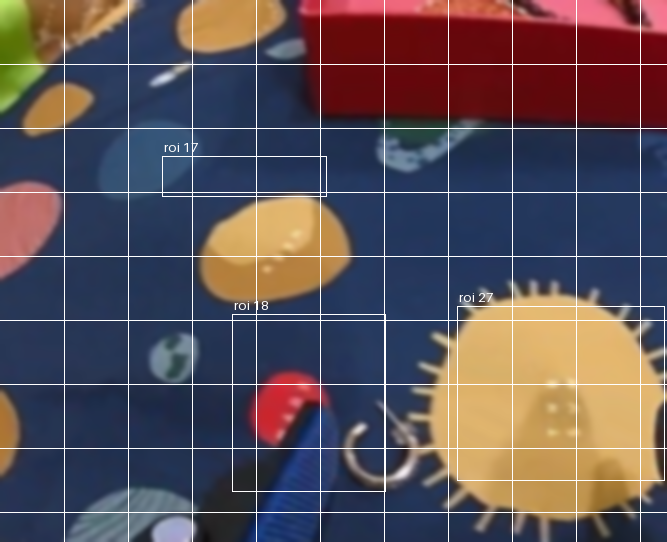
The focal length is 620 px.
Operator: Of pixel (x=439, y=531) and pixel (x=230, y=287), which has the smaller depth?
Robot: pixel (x=439, y=531)
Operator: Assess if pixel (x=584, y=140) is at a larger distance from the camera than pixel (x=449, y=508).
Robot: yes
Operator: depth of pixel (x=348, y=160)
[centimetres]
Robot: approx. 21.0 centimeters
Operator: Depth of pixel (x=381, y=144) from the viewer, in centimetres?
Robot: approx. 21.4 centimeters
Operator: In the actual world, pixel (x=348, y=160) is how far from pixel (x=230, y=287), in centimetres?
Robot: approx. 6.3 centimeters
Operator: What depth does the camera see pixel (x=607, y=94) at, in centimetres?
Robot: approx. 19.5 centimeters
